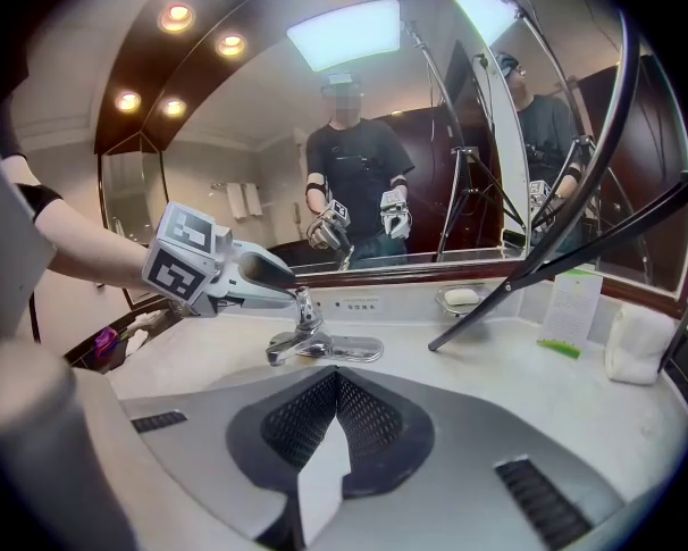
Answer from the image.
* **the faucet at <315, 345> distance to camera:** 32 cm.
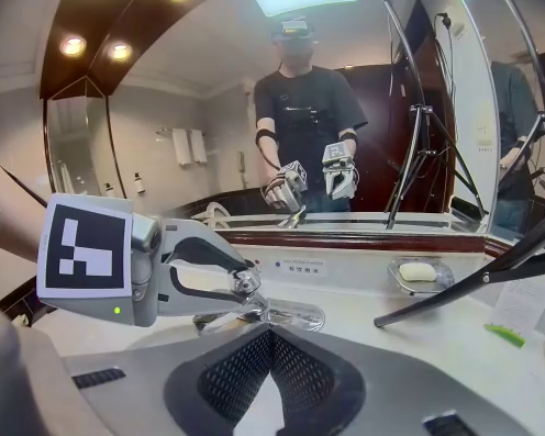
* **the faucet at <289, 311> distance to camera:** 28 cm.
